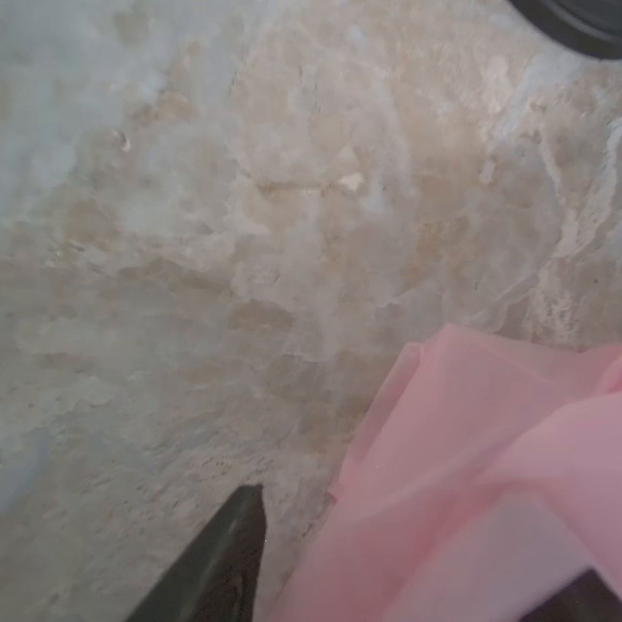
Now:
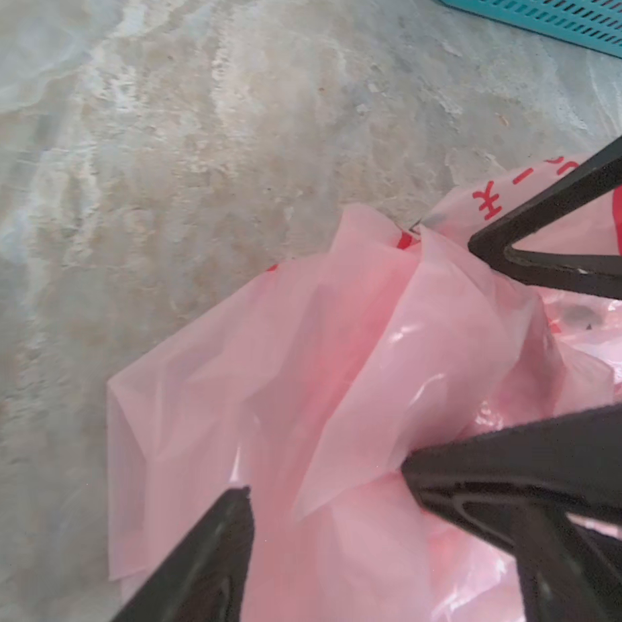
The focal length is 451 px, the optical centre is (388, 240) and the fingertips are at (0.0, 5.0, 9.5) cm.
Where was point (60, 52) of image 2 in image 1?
[517, 273]
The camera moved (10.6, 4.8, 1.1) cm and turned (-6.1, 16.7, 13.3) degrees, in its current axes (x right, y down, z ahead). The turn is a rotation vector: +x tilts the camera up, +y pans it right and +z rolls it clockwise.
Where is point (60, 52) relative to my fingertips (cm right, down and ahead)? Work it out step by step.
Same point in image 1: (517, 273)
Lens distortion: small
With the camera's turn undone = (517, 273) rotated by (6.1, -16.7, -13.3) degrees = (382, 210)
Shift in x = 382 - 60 = 322 px
Pixels from centre = 382 - 388 = -6 px
Depth = (focal length * move right - pixels from centre * move ahead) / shift = (451 * 10.6 - (-6) * 1.1) / 322 = (4780.6 - (-6.6)) / 322 = 4787.2 / 322 = 14.9 cm
Right of the camera: about -10.8 cm
Down from the camera: about -5.9 cm
Offset = (right, down, depth) - fingertips = (-10.8, -5.9, 14.9) - (0.0, 5.0, 9.5) = (-10.8, -10.9, 5.4) cm
Between the fingers? no
